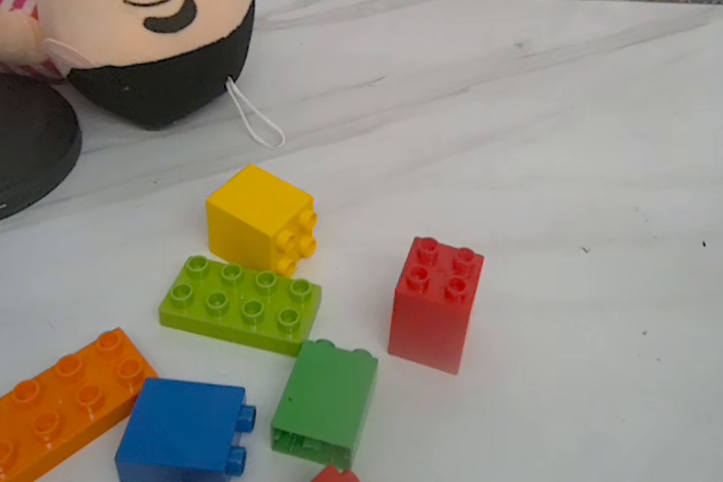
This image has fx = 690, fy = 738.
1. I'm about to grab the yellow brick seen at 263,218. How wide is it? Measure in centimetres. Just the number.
5.4
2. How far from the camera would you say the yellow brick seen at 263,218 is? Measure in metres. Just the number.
0.309
